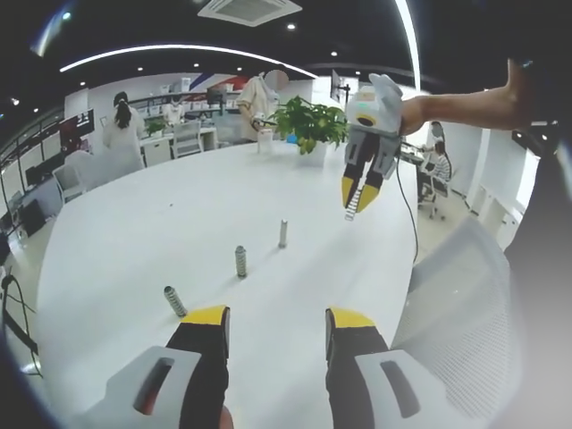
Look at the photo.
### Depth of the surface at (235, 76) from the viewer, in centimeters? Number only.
465.1

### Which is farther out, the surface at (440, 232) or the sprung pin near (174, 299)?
surface at (440, 232)

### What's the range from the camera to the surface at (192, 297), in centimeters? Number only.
24.6

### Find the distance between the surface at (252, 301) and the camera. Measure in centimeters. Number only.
25.3

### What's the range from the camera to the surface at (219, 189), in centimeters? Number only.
57.8

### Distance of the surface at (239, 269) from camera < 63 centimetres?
yes

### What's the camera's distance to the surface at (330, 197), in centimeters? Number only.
57.3

